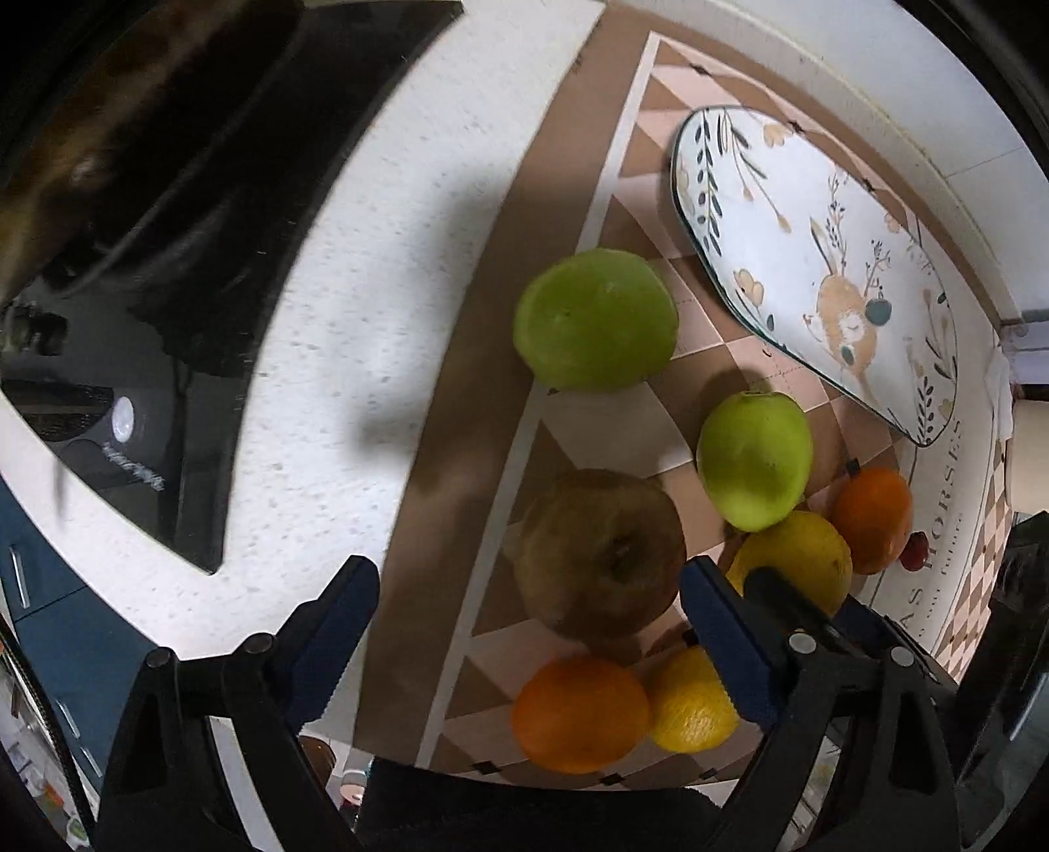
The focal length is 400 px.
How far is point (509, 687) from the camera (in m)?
0.183
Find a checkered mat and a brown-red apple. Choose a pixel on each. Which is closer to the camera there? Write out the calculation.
Checkered mat: pixel (656, 433), depth ≈ 18.0 cm
Brown-red apple: pixel (600, 551), depth ≈ 12.4 cm
Comparison: 12.4 < 18.0
Answer: brown-red apple
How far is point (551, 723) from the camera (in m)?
0.141
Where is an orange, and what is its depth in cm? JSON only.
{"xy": [581, 715], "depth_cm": 14.1}
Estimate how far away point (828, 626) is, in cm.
10.6
